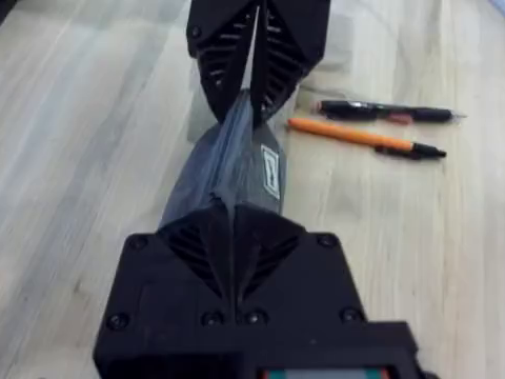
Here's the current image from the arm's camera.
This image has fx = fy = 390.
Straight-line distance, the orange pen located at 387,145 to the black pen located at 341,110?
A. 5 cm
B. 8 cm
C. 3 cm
A. 5 cm
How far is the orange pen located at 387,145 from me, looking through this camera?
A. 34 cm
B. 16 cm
A. 34 cm
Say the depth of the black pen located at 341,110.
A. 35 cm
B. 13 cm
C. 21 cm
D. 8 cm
A. 35 cm
